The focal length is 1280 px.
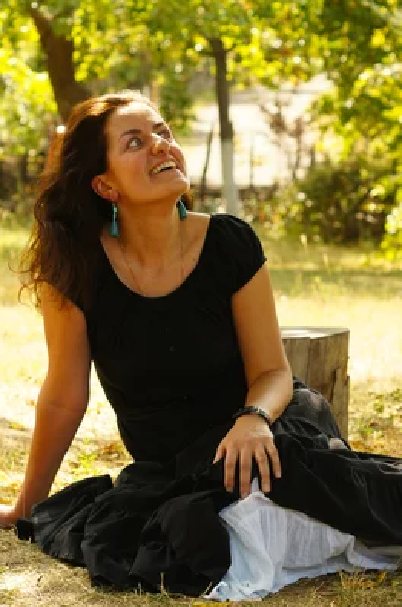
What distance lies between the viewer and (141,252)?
162 inches

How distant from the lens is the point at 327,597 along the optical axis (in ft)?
11.7

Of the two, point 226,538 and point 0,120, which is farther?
point 0,120

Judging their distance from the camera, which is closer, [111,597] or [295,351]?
[111,597]

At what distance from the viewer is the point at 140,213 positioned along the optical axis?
162 inches

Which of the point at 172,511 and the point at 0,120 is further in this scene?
the point at 0,120

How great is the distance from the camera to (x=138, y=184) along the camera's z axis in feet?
12.9

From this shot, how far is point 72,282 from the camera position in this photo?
408 centimetres

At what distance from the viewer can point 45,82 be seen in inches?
654

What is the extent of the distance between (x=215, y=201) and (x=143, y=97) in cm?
1400

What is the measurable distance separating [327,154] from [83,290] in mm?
12763

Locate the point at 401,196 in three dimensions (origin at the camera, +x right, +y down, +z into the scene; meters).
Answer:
(2.16, -1.15, 13.76)

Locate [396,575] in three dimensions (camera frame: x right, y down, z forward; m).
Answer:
(0.56, 0.78, 3.72)

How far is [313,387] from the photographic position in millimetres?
5017

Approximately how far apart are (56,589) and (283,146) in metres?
15.2

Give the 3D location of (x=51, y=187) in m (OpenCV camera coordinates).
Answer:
(-0.48, -0.37, 4.11)

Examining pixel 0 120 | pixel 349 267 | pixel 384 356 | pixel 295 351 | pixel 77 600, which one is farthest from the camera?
pixel 0 120

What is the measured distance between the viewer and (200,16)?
1198 cm

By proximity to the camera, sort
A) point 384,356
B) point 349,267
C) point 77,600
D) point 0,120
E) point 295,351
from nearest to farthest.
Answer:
point 77,600 < point 295,351 < point 384,356 < point 349,267 < point 0,120

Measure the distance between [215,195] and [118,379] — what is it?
583 inches

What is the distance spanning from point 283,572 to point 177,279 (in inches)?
38.3

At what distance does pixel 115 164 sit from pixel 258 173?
58.5 ft

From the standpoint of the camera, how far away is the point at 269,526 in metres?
3.66
